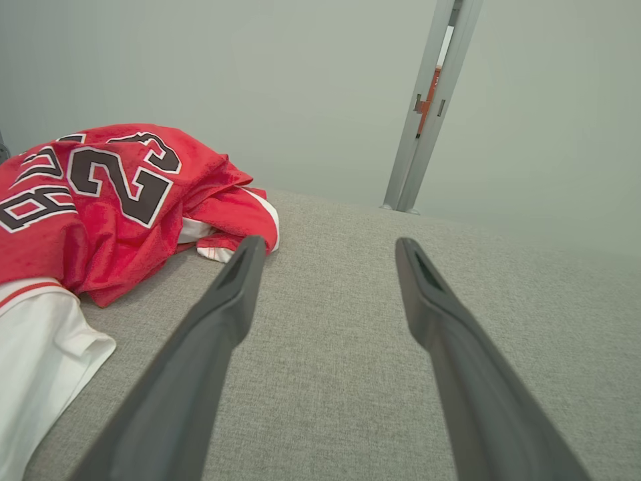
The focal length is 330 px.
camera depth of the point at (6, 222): 0.196 metres
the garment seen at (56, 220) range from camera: 0.208 metres
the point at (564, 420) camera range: 0.222 metres
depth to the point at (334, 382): 0.222 metres
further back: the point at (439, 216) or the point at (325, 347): the point at (439, 216)
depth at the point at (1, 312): 0.183 metres
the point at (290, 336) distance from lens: 0.247 metres
